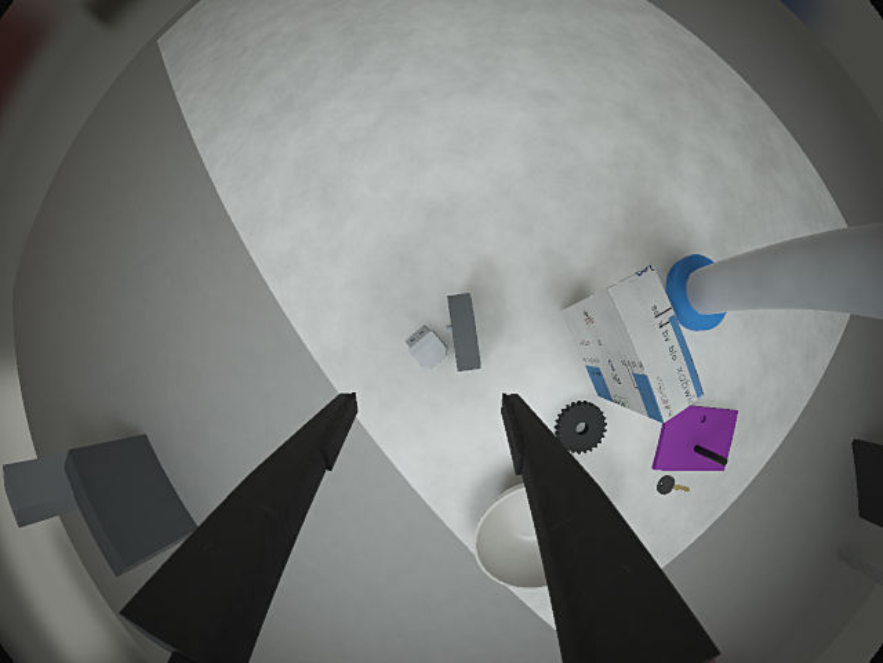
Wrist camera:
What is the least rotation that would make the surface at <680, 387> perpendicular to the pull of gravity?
0 deg
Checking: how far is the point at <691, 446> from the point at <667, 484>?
2.1 in
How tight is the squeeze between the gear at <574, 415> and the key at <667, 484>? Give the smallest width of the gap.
4.2 in
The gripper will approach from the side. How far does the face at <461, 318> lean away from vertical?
90 deg
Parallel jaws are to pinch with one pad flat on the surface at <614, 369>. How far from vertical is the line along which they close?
90 deg
